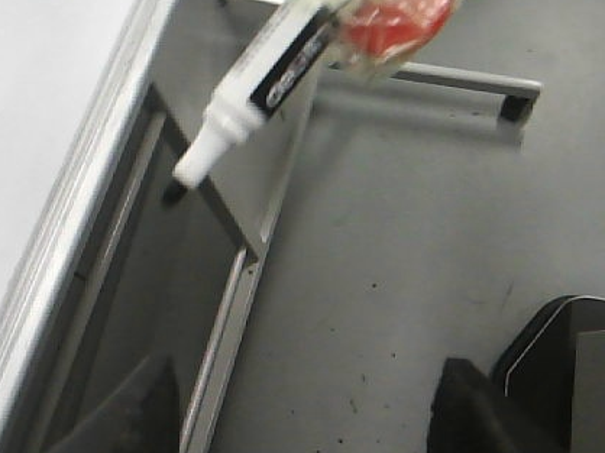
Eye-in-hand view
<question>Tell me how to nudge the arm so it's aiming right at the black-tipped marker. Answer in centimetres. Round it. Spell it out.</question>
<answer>three centimetres to the left; two centimetres up</answer>
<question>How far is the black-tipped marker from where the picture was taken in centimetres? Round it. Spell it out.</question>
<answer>seventeen centimetres</answer>
